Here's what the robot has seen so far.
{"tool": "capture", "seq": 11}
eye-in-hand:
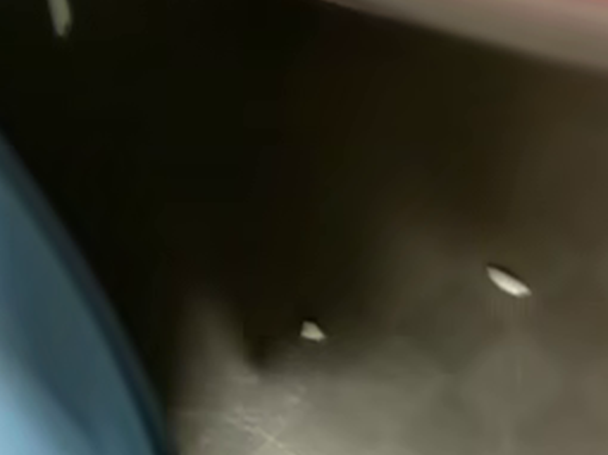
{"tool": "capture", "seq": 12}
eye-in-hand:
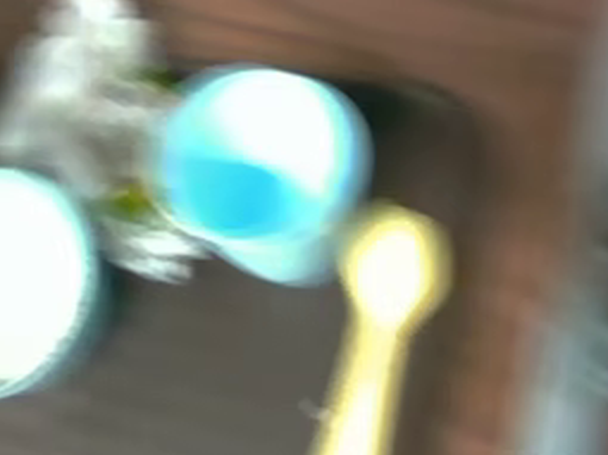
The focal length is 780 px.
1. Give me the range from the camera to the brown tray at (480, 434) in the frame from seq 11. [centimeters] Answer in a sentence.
The brown tray at (480, 434) in the frame from seq 11 appears at a camera distance of 12.1 cm.
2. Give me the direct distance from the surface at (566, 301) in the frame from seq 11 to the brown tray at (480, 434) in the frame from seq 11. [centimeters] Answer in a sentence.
The distance from the surface at (566, 301) in the frame from seq 11 to the brown tray at (480, 434) in the frame from seq 11 is 2.3 cm.
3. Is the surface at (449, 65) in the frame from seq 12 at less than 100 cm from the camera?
yep
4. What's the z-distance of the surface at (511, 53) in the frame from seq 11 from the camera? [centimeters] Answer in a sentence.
The distance from the camera to the surface at (511, 53) in the frame from seq 11 is 11.1 cm.
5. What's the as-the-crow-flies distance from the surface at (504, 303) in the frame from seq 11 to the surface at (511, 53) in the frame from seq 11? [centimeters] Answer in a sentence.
The Euclidean distance from the surface at (504, 303) in the frame from seq 11 to the surface at (511, 53) in the frame from seq 11 measures 3.5 cm.
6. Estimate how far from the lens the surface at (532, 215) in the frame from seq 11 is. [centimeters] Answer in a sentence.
The distance from the camera to the surface at (532, 215) in the frame from seq 11 is 11.5 cm.
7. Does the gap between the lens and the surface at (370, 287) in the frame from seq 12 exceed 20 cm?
yep
